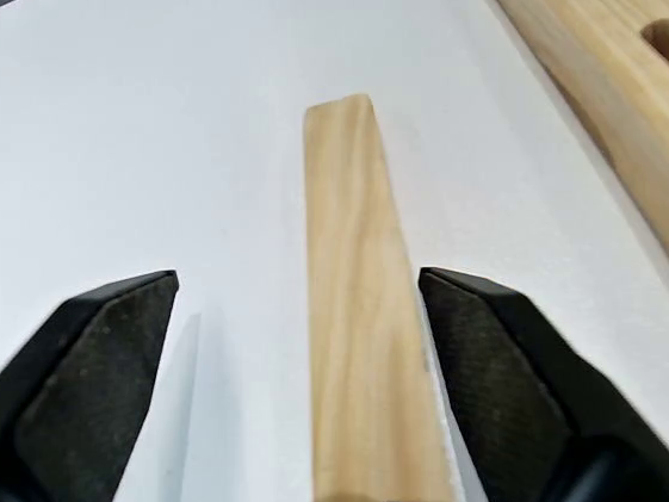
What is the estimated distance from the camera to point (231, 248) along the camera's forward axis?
130 millimetres

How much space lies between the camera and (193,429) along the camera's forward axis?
0.10m

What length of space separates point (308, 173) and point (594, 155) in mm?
95

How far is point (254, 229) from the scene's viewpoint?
0.13 m

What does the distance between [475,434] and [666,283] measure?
71mm

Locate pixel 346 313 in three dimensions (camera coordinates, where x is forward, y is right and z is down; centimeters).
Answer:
(8.8, 0.3, 1.5)

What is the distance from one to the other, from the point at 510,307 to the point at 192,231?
0.373ft

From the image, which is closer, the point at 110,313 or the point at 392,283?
the point at 110,313

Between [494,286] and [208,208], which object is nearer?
[494,286]

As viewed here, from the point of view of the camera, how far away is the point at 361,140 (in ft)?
0.41

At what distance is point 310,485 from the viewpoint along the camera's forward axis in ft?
0.28

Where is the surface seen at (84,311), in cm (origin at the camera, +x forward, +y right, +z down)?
(6.4, -4.5, 1.1)

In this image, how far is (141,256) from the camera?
137mm

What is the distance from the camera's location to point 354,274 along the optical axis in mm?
94

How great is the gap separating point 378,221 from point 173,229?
0.278 feet

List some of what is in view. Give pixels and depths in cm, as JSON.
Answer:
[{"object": "crossbar", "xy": [360, 353], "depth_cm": 8.2}]

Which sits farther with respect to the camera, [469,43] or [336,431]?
[469,43]

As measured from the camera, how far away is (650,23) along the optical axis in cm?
11.6
